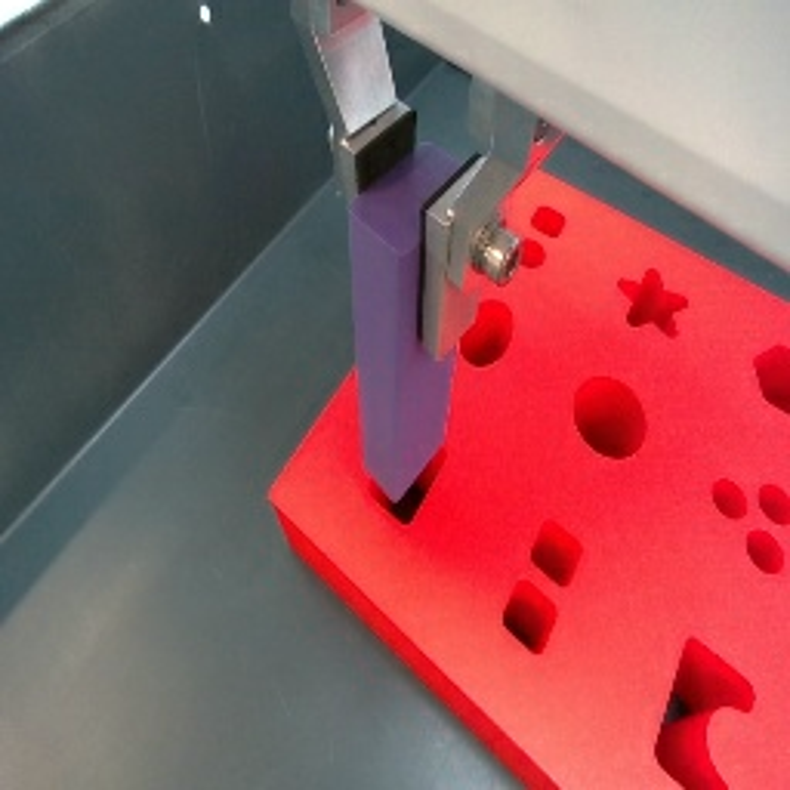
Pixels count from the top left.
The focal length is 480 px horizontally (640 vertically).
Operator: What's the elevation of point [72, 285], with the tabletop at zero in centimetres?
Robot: 6.1
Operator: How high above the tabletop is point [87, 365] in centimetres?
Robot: 2.9
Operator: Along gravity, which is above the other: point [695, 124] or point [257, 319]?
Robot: point [695, 124]
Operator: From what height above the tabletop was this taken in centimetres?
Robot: 25.4
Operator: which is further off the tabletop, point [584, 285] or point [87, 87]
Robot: point [87, 87]
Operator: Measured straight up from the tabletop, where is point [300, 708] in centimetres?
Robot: 0.0
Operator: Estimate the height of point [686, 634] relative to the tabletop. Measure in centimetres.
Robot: 4.9
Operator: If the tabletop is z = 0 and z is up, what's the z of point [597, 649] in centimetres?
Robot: 4.9
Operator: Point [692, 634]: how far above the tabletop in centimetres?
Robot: 4.9
